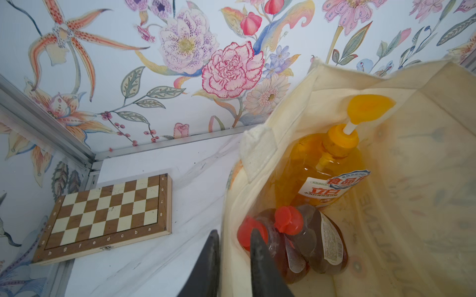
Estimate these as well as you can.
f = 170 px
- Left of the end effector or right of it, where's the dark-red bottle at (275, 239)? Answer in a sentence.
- Relative to the end effector, the dark-red bottle at (275, 239) falls on the right.
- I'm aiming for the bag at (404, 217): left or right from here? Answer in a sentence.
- Aligning the TCP with the bag at (404, 217) requires a shift to the right.
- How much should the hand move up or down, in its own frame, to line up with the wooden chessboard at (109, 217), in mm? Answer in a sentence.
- The TCP, moving up or down in the gripper's frame to center on the wooden chessboard at (109, 217), needs to go 192 mm down.
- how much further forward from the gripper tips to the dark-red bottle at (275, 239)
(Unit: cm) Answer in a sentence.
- The forward offset of the dark-red bottle at (275, 239) from the gripper's fingertips along the gripper's pointing direction is 7 cm.
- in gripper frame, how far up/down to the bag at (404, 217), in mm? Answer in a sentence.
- For the arm to point straight at the bag at (404, 217), its up/down shift in the end effector's frame is 75 mm down.
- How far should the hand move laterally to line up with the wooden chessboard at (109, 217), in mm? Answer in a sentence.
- The arm's lateral step to align the jaws with the wooden chessboard at (109, 217) is 259 mm left.
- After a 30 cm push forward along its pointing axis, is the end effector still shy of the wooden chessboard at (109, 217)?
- No
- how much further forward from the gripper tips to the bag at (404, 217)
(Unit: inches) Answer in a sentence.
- Ignoring sideways offset, the bag at (404, 217) is ahead of the fingertips along the gripper's axis by 3 in.
